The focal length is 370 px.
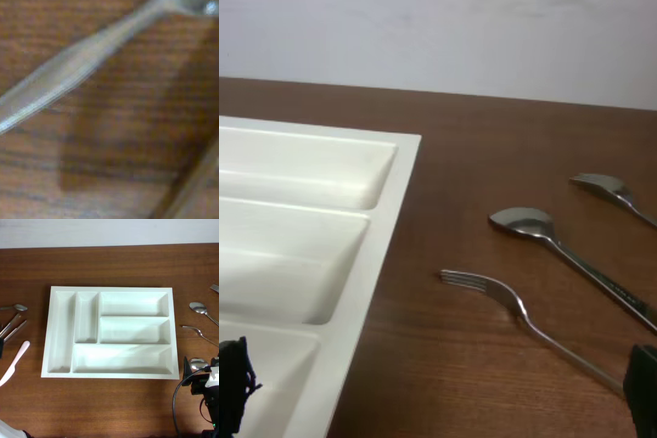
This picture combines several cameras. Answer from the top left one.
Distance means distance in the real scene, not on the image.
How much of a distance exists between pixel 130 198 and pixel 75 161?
2.1cm

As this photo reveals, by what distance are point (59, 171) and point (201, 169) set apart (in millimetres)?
44

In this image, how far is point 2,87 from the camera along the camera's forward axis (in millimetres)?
119

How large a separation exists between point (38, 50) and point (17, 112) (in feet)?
0.067

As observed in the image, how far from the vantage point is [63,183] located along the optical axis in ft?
0.384

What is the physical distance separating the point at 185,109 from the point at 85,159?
34 mm

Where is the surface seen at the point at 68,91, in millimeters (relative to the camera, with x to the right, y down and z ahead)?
(-12, -5, 113)

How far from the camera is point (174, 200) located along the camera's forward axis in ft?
0.351

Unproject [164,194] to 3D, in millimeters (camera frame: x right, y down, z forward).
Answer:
(16, 25, 108)

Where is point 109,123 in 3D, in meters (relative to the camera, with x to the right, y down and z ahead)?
(0.000, 0.004, 0.110)

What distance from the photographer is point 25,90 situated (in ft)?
0.385

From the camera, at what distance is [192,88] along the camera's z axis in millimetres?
102

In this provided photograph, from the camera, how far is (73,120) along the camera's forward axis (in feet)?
0.373

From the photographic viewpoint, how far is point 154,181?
0.355 feet

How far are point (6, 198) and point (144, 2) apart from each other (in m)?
0.076

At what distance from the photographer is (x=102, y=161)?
0.112 m

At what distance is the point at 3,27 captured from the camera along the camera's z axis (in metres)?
0.117
